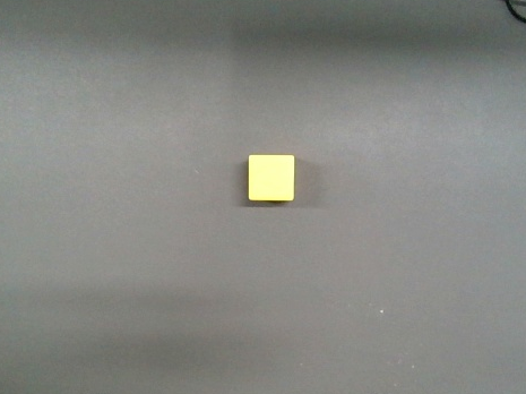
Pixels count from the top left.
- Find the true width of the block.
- approx. 1.9 inches
